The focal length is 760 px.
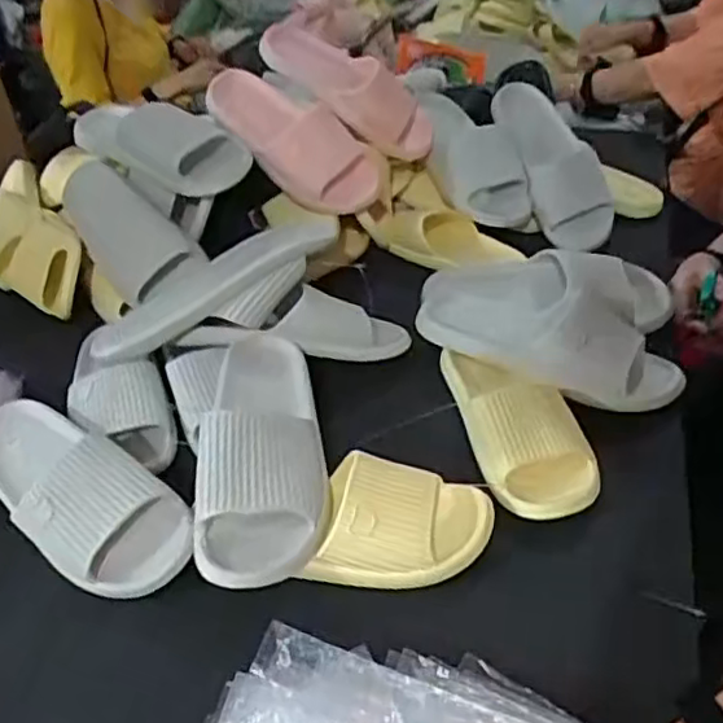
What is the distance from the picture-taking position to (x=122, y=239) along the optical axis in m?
1.036

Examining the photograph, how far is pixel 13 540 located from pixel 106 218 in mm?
492

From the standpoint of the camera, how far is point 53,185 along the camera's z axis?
1.116 metres

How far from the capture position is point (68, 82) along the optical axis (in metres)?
1.744

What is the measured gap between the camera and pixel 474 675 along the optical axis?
53.1 cm

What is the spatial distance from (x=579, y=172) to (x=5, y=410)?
80.2 centimetres

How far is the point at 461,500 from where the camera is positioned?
0.689m

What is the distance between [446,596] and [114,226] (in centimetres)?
68.4

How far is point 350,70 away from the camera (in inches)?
42.60

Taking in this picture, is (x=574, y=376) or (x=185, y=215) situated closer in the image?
(x=574, y=376)

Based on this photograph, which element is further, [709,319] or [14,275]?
[14,275]

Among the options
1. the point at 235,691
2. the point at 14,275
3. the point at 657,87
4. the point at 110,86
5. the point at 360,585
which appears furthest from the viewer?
the point at 110,86

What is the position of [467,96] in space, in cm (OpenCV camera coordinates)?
(17.0, -42.6, 121.8)

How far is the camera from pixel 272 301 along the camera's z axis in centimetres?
88.6

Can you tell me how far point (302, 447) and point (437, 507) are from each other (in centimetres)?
13.4

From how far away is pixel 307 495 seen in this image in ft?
2.186

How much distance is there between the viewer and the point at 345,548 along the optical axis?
63.7 centimetres

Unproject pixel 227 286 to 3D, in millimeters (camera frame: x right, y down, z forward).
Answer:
(-154, -85, 869)

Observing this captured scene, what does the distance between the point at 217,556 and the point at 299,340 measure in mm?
280

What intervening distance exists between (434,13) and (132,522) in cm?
184.9

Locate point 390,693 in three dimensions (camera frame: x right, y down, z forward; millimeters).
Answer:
(20, 224, 510)

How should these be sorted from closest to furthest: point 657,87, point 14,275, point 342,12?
point 14,275 → point 657,87 → point 342,12

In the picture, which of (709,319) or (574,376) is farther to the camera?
(709,319)
